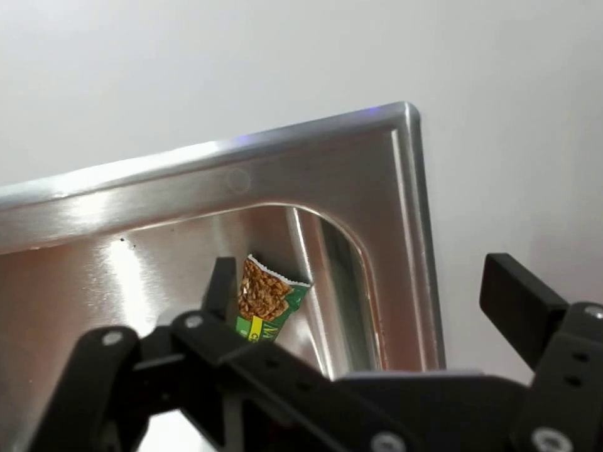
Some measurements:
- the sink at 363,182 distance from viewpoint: 217 mm.
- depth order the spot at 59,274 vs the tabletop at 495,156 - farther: The spot at 59,274.
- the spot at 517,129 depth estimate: 212 mm.
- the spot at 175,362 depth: 107 mm.
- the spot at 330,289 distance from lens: 335 mm.
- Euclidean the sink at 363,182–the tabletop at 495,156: 61 mm.
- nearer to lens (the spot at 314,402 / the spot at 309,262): The spot at 314,402.
